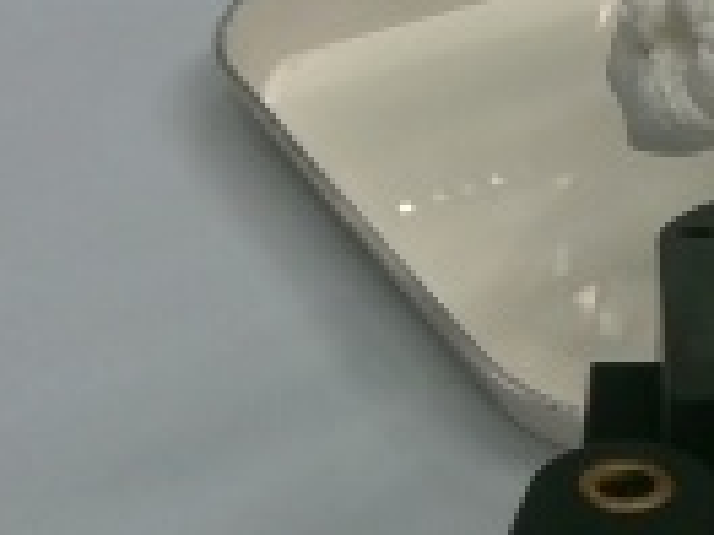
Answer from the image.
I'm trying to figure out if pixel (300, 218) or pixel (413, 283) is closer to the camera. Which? pixel (413, 283)
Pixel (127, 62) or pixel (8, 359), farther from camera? pixel (127, 62)
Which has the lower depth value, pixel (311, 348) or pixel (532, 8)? pixel (311, 348)
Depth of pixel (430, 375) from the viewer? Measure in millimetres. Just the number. 224
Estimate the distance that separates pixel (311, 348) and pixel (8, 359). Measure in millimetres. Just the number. 51
